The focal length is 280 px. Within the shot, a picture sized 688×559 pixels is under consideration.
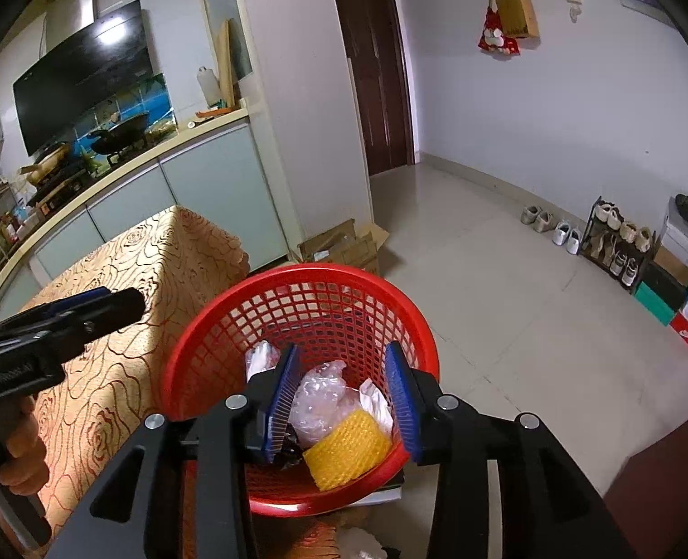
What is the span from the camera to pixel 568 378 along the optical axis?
69.0 centimetres

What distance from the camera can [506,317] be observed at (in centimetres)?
94.6

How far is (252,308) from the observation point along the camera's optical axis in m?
0.259

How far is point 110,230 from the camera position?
0.825m

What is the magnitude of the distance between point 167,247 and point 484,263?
123.3 cm

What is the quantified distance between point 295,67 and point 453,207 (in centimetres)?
122.4

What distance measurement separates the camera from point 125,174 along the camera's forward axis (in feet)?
2.494

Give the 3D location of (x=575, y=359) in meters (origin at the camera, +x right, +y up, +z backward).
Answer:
(0.853, -0.292, -0.728)

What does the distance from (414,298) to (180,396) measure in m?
1.015

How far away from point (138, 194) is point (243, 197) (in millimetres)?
459

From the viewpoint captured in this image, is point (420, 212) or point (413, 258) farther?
point (420, 212)

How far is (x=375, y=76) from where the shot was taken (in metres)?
1.625

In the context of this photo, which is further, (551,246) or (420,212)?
(420,212)

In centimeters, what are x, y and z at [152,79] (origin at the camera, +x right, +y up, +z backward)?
(-101.9, 107.4, -92.7)

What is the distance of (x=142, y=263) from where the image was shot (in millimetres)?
320

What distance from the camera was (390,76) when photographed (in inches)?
65.57

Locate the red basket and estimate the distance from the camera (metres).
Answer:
(299, 274), 0.256 metres

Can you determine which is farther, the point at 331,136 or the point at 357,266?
the point at 357,266

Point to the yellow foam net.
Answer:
(347,447)
